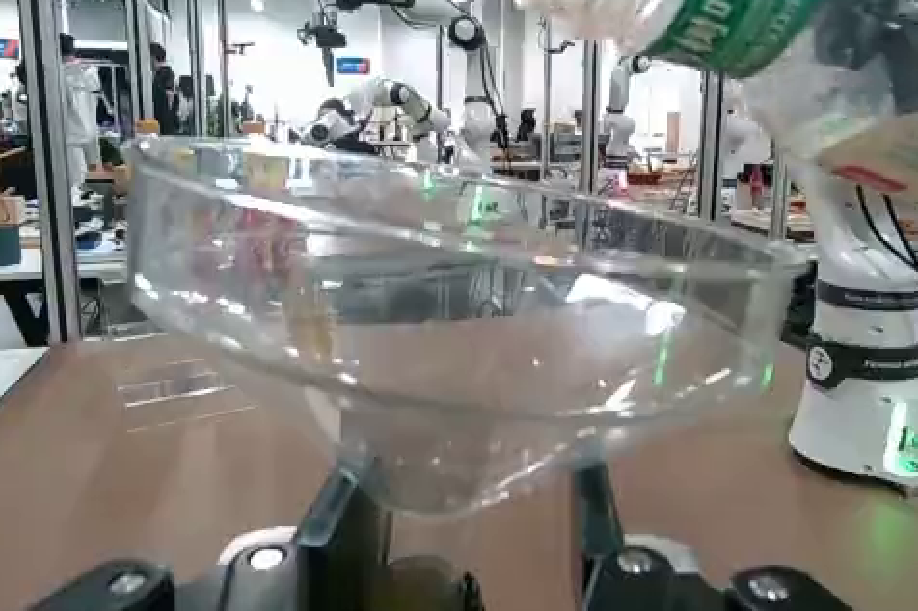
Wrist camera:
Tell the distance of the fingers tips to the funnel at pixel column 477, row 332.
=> 6.3 centimeters.
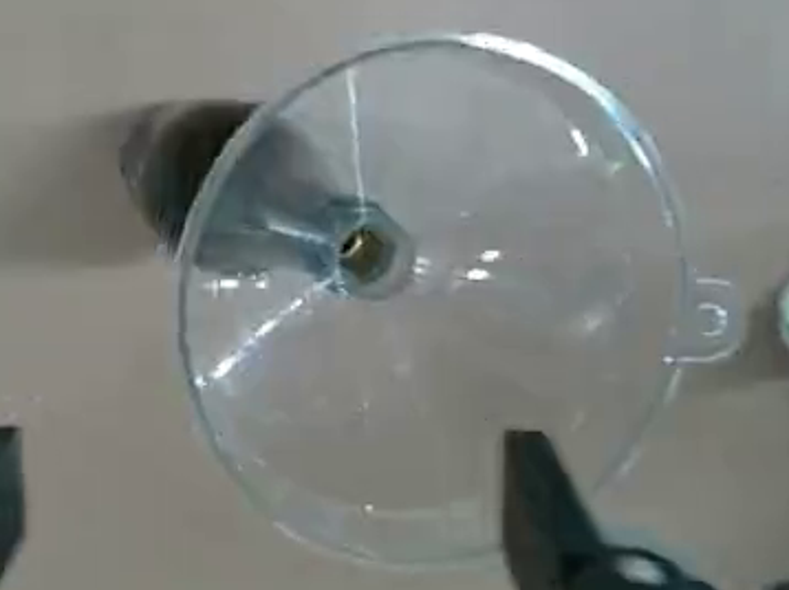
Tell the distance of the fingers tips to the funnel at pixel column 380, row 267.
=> 11.6 centimeters.
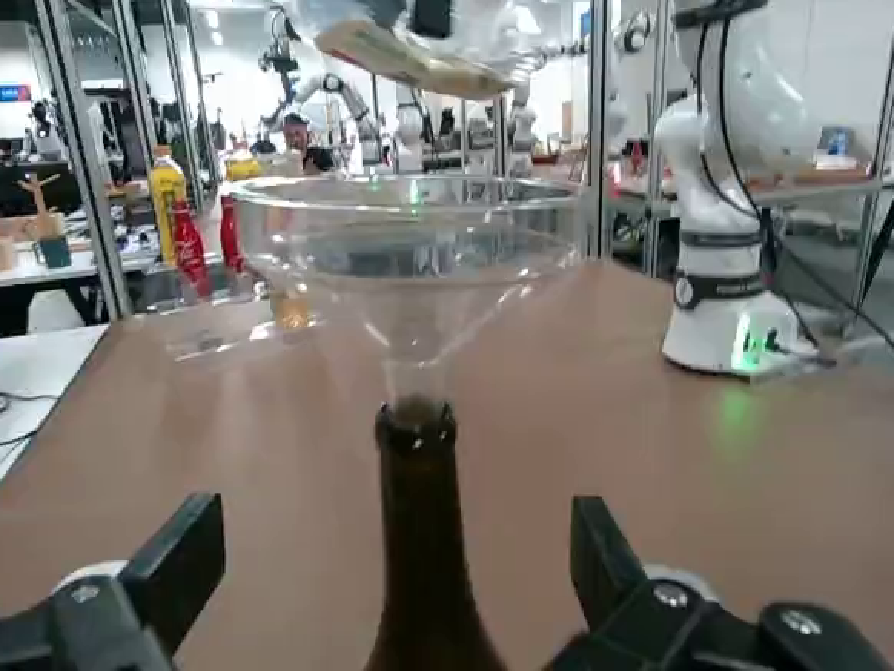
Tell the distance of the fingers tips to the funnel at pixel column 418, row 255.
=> 6.7 centimeters.
